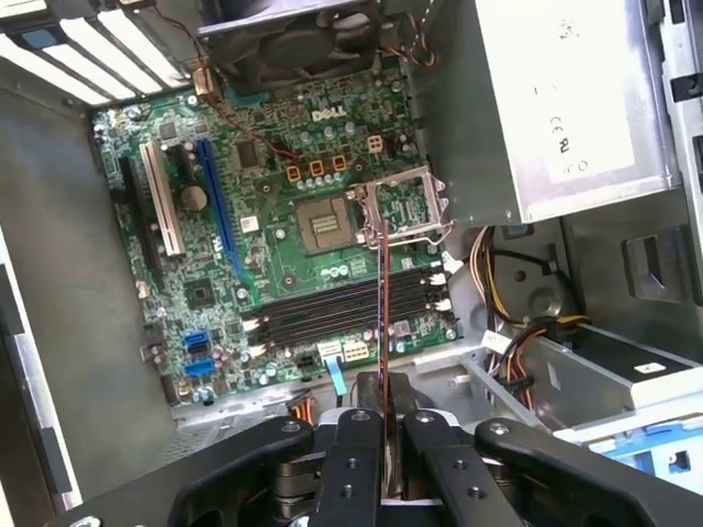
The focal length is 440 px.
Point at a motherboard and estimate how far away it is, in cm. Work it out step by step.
Location: (249, 242)
Edge pixels: (129, 261), (438, 195)
Apparent size = √((438 - 129)² + (261 - 195)²) = 316 px
Actual size ≈ 24.6 cm
Depth = focal length × actual size / apparent size = 440 × 24.6 / 316 = 34.3 cm
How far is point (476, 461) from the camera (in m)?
0.092
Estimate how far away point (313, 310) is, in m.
0.346
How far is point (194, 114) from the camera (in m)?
0.336
